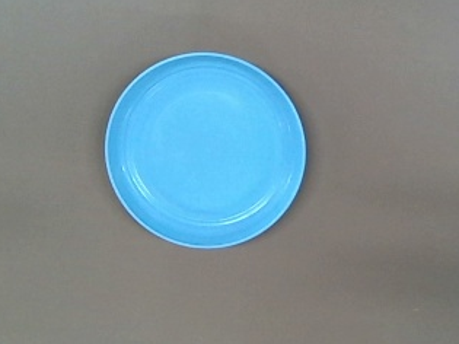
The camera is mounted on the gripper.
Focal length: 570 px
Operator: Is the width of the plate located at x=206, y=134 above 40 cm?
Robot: No
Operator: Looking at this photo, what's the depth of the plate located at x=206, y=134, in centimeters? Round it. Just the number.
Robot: 57
